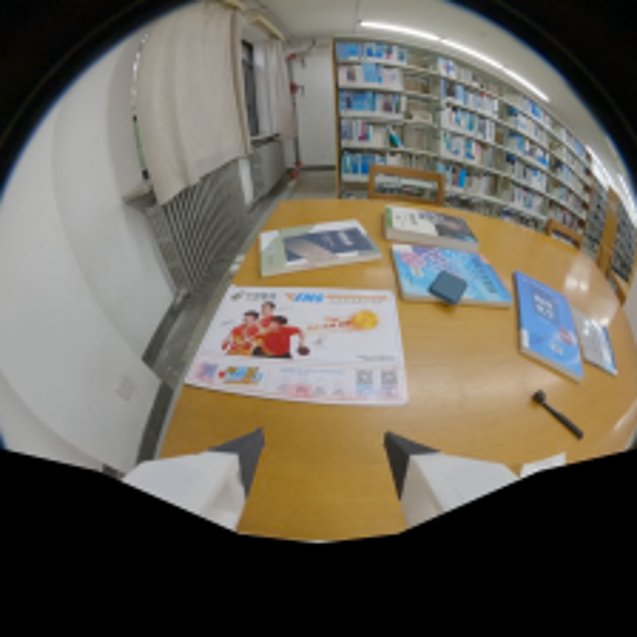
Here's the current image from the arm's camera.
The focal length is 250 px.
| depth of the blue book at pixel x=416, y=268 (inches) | 18.9 |
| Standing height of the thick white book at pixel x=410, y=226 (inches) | 1.4 |
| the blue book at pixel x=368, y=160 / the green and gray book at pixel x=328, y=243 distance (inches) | 75.4 |
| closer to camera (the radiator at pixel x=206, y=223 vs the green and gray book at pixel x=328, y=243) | green and gray book |
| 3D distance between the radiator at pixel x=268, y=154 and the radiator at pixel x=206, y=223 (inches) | 70.7 |
